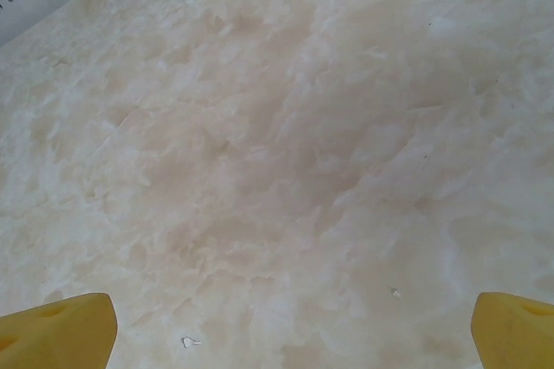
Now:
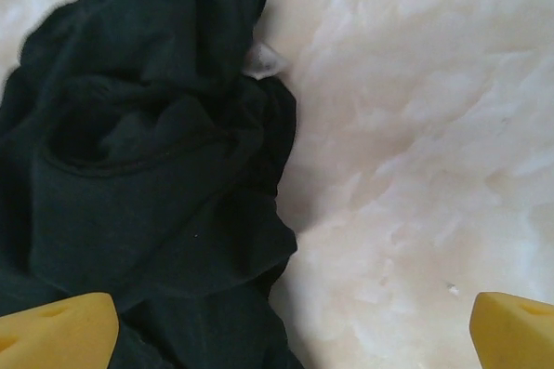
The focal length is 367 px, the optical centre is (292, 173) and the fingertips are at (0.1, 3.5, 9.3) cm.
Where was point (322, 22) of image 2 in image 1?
[289, 92]
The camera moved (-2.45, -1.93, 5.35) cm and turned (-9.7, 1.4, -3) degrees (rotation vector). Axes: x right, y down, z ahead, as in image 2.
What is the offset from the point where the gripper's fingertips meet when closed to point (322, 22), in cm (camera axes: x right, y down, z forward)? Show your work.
Same point in image 1: (289, 92)
Lens distortion: small
With the camera's turn undone = (289, 92) rotated by (9.7, -1.4, 3) degrees = (286, 23)
Parallax in x = 286 - 322 = -36 px
Pixels from centre = 286 - 292 = -6 px
Depth = (focal length * move right - pixels from centre * move ahead) / parallax = (367 * (-2.45) - (-6) * 5.35) / (-36) = (-899.15 - (-32.1)) / (-36) = -867.05 / (-36) = 24.1 cm
Right of the camera = (x - centre x) * depth / focal length = (322 - 292) * 24.1 / 367 = 2.0 cm
Down from the camera = (y - centre y) * depth / focal length = (22 - 173) * 24.1 / 367 = -9.9 cm
From the fingertips = (right, down, depth) - fingertips = (2.0, -9.9, 24.1) - (0.1, 3.5, 9.3) = (1.9, -13.4, 14.8) cm
If I closed now, would that point be between the fingertips? no
